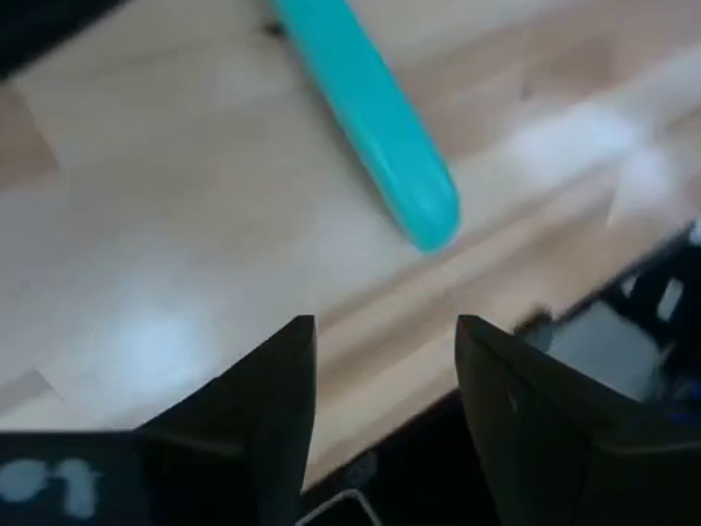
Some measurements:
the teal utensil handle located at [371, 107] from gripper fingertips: 6 cm
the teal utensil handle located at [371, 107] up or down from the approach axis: up
